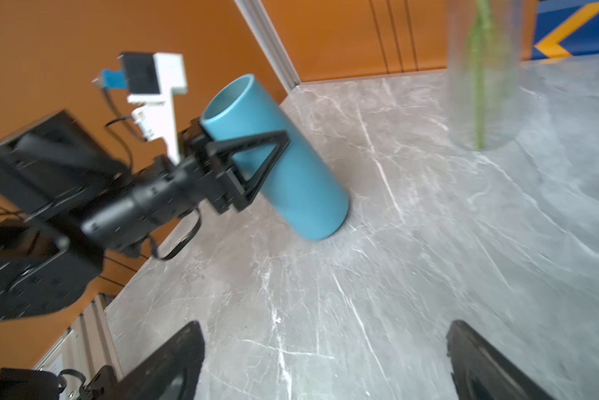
Query: Tell me the sideways distance I'd have to cover to line up with the tall blue cylinder vase at (302, 190).
Result: It comes to 1.0 inches to the left.
Query: Would moving the gripper 20 inches in its pointing direction leave it still before the tall blue cylinder vase at (302, 190)? (Y/N)
Result: N.
